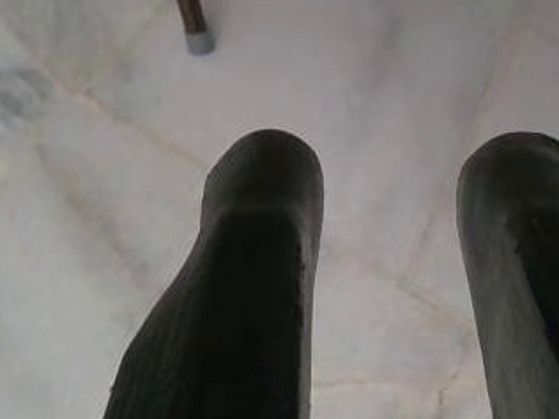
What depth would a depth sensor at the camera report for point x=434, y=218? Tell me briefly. 0.658 m from the camera.
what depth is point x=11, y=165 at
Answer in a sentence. I'd say 0.773 m.
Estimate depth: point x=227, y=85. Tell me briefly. Depth: 0.705 m.
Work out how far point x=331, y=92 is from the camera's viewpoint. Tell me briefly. Approximately 0.678 m.
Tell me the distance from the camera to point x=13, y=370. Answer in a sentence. It's about 0.782 m away.
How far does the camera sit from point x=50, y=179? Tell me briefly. Close to 0.760 m.
